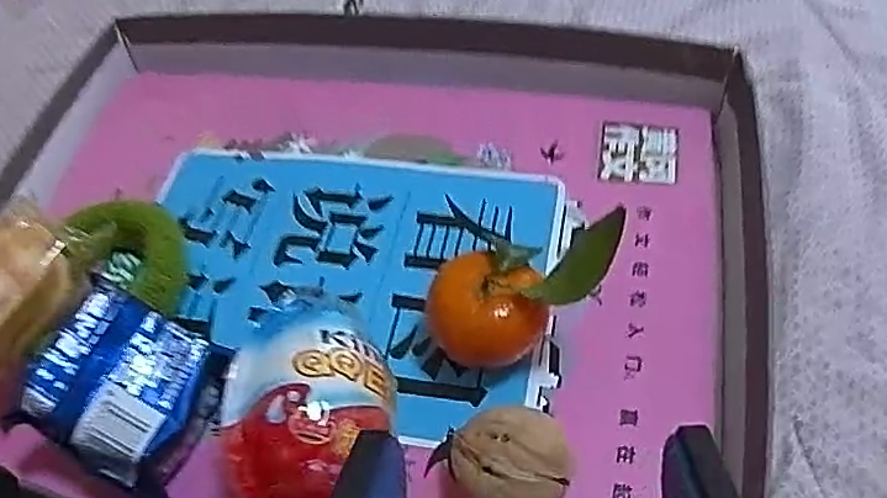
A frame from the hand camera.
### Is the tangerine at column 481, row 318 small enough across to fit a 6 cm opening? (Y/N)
Y

